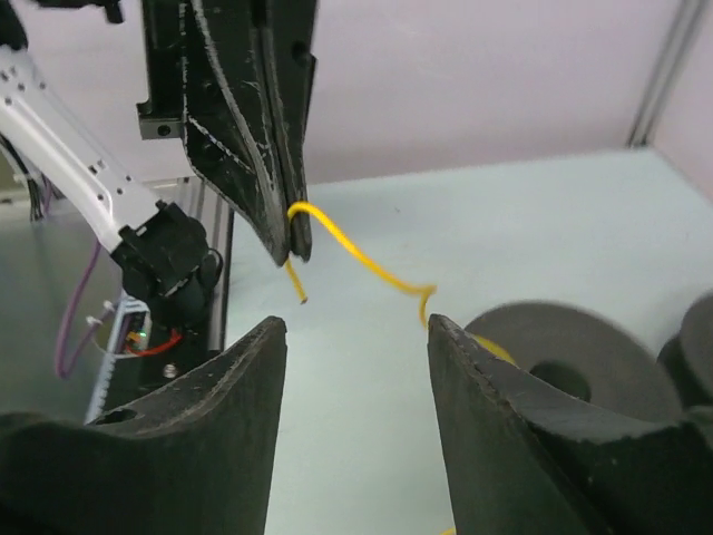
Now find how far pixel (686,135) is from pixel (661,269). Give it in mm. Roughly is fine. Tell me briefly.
Straight line: 288 mm.
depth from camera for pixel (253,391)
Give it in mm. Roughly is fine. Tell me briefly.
Depth: 101 mm.
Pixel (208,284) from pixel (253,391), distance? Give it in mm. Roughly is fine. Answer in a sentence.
It's about 498 mm.
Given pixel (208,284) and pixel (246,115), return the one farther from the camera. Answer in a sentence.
Pixel (208,284) is further away.
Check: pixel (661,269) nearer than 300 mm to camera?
no
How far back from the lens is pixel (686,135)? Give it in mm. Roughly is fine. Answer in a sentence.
Pixel (686,135) sits about 751 mm away.
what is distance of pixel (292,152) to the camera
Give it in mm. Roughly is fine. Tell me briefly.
Approximately 186 mm.
